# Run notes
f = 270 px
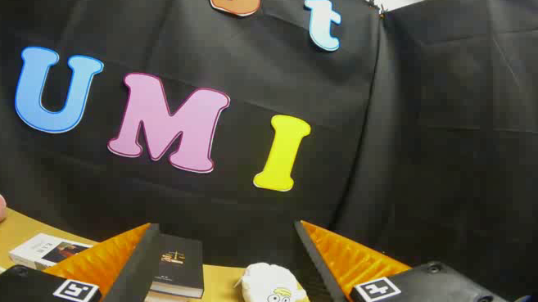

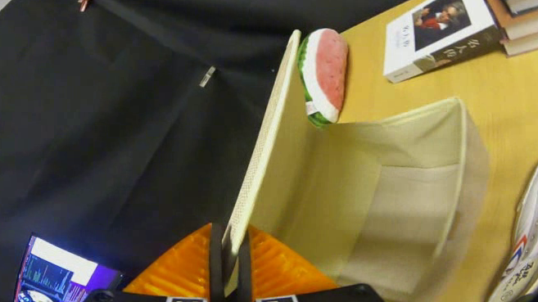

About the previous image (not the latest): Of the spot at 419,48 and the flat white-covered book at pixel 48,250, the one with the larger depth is the spot at 419,48.
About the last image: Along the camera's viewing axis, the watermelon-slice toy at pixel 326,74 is 0.579 m out.
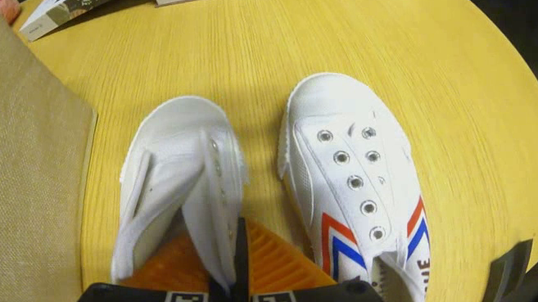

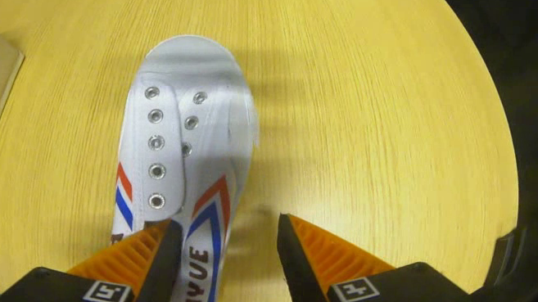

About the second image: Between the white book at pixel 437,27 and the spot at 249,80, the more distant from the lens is the spot at 249,80.
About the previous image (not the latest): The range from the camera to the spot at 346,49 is 0.252 m.
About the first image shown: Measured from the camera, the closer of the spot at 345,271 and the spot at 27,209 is the spot at 345,271.
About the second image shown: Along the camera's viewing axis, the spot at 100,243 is 0.740 m out.
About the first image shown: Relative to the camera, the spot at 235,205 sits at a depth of 0.910 m.
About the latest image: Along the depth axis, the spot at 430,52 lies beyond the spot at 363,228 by 0.059 m.
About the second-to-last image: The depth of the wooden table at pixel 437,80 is 0.234 m.
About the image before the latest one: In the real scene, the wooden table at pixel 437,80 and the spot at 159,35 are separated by 0.321 m, point to point.
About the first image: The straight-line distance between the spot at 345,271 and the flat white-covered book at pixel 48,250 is 0.674 m.
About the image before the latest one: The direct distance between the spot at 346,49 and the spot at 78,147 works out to 0.280 m.
